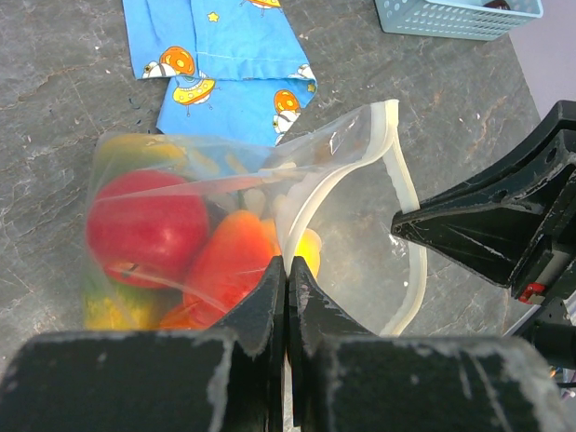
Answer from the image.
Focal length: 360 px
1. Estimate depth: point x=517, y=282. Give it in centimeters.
about 20.6 centimetres
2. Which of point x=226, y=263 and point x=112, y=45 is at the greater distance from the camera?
point x=112, y=45
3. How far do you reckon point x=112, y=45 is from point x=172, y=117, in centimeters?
about 8.8 centimetres
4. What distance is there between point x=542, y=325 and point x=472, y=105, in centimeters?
about 36.2 centimetres
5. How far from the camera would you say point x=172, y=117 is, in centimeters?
about 35.7 centimetres
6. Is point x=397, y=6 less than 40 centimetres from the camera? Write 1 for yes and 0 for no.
0
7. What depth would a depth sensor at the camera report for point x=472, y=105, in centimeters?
about 58.7 centimetres
